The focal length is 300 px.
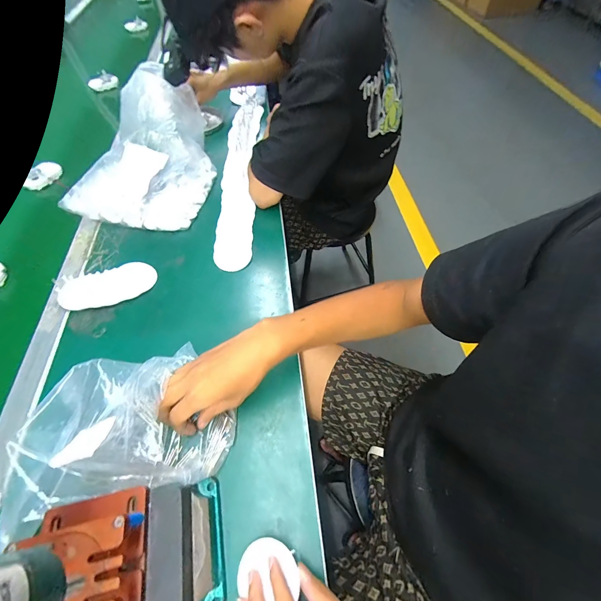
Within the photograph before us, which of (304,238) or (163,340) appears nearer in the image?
(163,340)

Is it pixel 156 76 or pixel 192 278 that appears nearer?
pixel 192 278

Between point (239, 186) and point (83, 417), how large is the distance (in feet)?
1.531

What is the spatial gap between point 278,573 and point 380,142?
74.8 centimetres

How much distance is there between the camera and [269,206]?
0.581m

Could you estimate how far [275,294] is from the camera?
1.562ft

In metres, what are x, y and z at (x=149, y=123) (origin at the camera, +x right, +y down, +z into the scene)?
(-0.280, -0.330, 0.551)

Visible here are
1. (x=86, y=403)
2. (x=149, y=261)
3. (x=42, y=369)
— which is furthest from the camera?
(x=149, y=261)

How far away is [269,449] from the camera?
35.5cm

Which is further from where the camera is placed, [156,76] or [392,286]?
[156,76]

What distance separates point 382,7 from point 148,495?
0.781 meters

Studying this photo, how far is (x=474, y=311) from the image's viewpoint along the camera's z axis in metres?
0.291

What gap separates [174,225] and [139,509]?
17.46 inches

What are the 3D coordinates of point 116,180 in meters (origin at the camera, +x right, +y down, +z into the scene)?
(-0.344, -0.225, 0.553)

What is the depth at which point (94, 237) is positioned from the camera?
53.9cm

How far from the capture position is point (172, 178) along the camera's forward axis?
1.914ft

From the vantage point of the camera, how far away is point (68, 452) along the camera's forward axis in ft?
0.944

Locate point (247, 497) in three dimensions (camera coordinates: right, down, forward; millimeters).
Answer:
(-59, 219, 330)

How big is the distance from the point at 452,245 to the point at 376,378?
70.38 inches

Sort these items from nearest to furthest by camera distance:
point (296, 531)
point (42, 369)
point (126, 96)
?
point (296, 531)
point (42, 369)
point (126, 96)

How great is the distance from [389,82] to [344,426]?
66.9cm

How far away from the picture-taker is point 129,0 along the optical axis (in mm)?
1485

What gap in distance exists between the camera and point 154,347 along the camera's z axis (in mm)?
419
